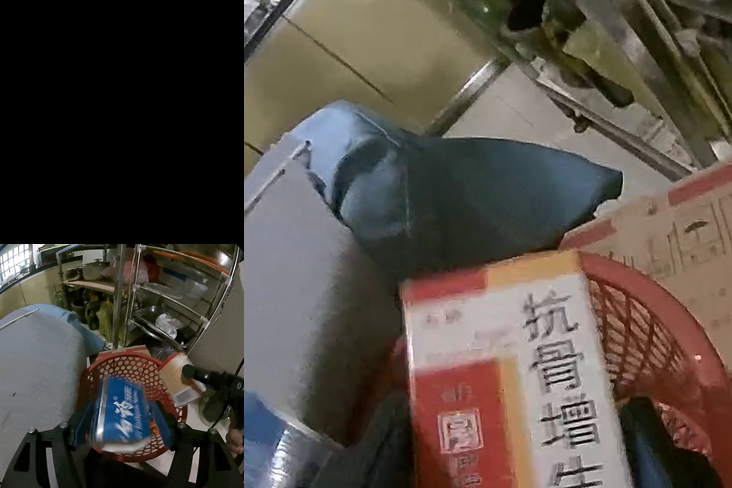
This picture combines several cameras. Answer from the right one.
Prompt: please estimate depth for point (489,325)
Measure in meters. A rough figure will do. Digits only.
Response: 0.12

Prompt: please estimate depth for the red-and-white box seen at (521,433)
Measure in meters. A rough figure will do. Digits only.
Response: 0.10

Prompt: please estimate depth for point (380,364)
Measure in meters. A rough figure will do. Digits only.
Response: 0.30

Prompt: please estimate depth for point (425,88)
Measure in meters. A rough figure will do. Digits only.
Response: 1.68

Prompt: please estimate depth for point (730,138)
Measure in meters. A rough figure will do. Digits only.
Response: 0.55

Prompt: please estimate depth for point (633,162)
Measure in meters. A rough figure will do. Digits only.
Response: 1.02

